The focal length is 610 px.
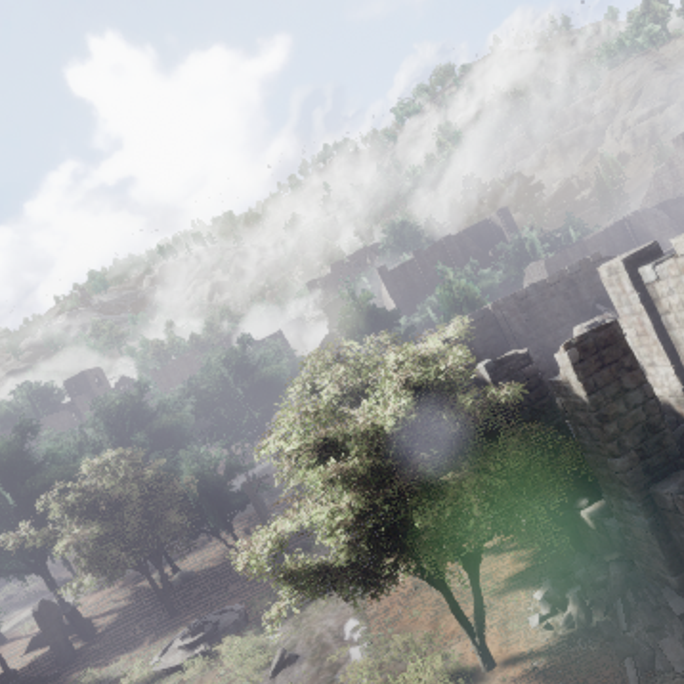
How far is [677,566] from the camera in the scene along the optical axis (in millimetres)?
11545

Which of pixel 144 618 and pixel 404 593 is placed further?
pixel 144 618

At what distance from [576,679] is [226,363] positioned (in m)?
47.9

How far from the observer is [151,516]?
1194 inches

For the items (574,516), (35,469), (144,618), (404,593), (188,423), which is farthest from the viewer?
(188,423)

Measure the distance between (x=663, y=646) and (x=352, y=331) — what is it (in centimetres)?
3349

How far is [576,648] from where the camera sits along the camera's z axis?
12.8 meters

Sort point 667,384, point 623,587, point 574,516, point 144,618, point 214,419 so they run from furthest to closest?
point 214,419 → point 144,618 → point 667,384 → point 574,516 → point 623,587

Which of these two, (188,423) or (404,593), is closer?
(404,593)

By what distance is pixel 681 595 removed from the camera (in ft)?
37.9

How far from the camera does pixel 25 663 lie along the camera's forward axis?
35087 millimetres

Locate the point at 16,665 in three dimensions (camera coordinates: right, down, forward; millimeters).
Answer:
(-18744, 18854, 35584)

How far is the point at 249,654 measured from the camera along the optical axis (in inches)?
809

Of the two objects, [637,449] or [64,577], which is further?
[64,577]

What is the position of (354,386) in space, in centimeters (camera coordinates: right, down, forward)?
(42, 143, 1855)

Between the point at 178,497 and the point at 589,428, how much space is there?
25.4 metres

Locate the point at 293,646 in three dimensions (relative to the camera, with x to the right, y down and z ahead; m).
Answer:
(-1.61, 10.37, 20.32)

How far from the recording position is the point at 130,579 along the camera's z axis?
145 ft

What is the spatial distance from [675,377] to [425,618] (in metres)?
10.1

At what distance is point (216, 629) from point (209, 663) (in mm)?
2475

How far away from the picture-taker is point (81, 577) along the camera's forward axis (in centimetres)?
2729

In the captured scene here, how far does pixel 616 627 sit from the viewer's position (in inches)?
493

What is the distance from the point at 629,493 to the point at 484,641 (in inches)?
199
